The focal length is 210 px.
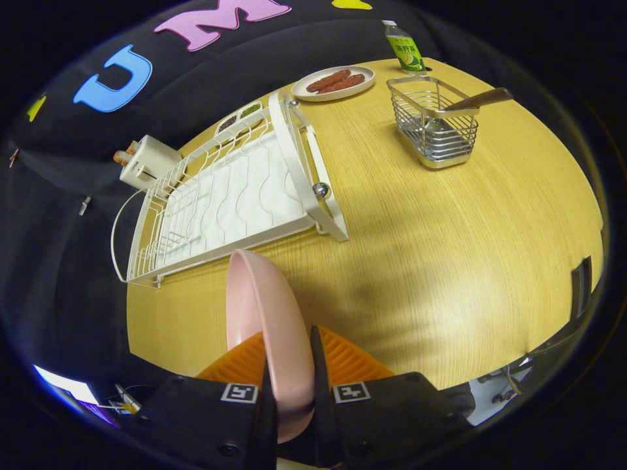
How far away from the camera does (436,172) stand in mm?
219

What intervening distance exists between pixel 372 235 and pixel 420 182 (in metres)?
0.096

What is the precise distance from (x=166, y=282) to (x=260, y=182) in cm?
30.5

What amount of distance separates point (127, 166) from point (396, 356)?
0.677m

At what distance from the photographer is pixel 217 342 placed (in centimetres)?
25.5

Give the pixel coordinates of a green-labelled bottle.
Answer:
(404,49)

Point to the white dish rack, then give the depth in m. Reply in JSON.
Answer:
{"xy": [234, 196], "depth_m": 0.338}

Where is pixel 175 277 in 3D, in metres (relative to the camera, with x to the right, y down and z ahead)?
(-0.268, 0.092, 0.347)

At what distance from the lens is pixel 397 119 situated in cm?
22.1

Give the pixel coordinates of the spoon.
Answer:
(479,100)

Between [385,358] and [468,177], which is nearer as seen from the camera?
[385,358]

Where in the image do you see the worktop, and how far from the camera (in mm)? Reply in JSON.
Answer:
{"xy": [462, 261], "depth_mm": 175}

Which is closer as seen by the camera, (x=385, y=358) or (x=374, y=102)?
(x=385, y=358)

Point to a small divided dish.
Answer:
[240,116]

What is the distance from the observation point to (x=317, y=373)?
0.079 m

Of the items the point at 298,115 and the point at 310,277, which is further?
the point at 298,115

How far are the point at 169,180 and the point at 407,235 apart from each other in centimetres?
50.9

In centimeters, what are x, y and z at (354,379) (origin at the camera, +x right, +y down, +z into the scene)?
(2.0, 7.3, 7.3)

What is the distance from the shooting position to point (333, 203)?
25.4 cm

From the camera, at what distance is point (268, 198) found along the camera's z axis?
11.96 inches

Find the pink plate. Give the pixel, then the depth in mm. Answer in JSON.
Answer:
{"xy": [266, 326], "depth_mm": 90}

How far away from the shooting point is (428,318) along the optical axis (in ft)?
0.550

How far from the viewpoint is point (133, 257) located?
1.036ft
